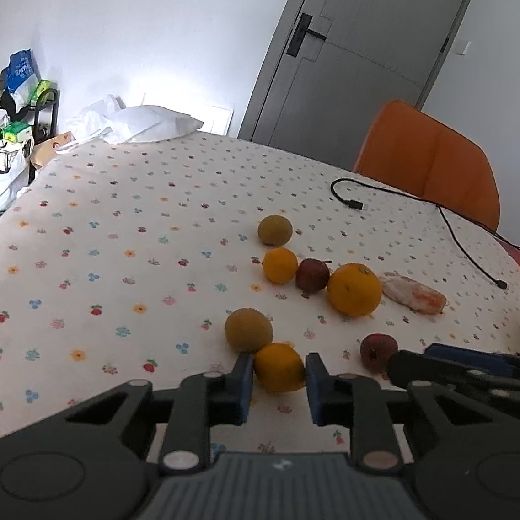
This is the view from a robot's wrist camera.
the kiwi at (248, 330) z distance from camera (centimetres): 17.6
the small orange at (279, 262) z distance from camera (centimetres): 23.8
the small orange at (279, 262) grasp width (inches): 1.0
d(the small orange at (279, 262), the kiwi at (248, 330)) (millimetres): 74
